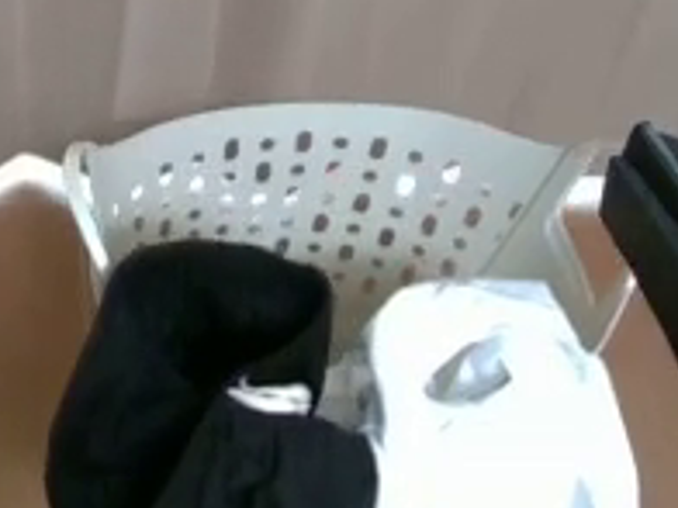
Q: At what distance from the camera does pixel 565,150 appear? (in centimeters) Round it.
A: Around 99 cm.
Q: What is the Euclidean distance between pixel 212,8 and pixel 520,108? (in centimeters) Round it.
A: Around 40 cm.
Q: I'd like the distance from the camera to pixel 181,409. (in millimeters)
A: Around 755 mm.
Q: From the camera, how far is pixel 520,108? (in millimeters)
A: Around 1377 mm.
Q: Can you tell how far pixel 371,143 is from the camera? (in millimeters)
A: Around 1062 mm.
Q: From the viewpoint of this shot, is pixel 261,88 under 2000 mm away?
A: Yes.
